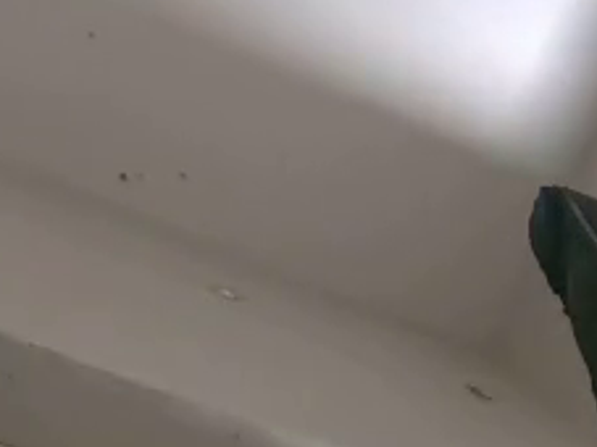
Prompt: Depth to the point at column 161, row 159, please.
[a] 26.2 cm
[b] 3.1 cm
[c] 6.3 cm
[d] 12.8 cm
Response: a

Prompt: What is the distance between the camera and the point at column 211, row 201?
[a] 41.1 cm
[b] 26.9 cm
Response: b

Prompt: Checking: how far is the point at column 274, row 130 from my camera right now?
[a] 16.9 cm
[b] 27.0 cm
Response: b

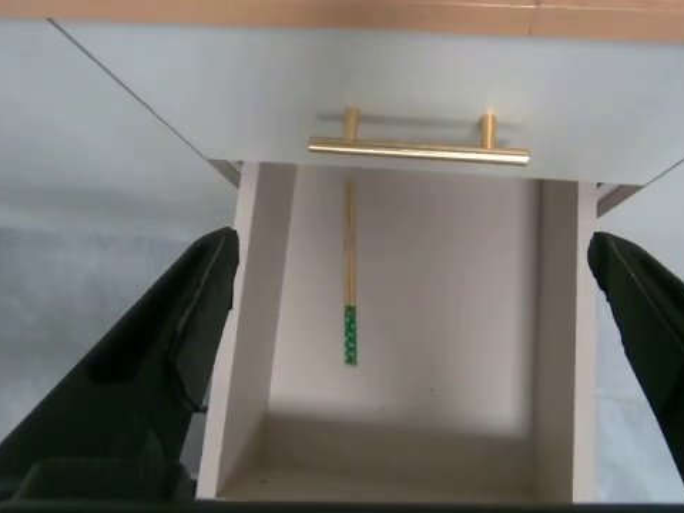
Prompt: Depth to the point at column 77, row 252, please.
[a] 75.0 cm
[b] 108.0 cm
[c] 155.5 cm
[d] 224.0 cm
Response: b

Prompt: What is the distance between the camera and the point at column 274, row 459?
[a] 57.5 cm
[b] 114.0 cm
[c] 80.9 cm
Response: a

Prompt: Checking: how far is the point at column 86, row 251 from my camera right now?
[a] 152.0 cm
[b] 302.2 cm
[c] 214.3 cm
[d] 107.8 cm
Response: d

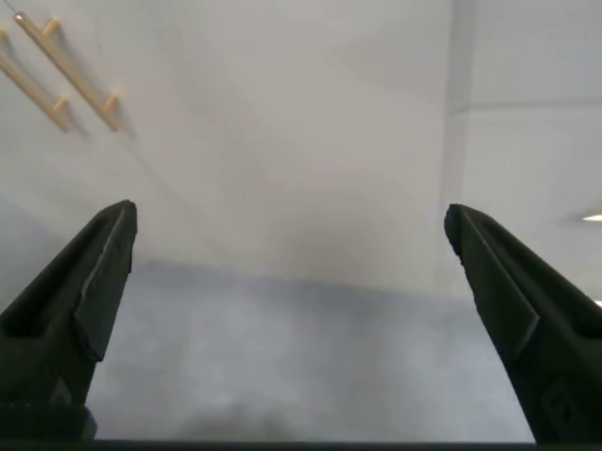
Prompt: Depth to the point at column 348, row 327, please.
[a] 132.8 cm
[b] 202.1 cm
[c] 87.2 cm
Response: c

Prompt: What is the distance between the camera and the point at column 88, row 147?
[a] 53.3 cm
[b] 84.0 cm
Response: a

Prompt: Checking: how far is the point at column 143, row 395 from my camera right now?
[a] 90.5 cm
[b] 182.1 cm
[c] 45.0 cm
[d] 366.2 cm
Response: a

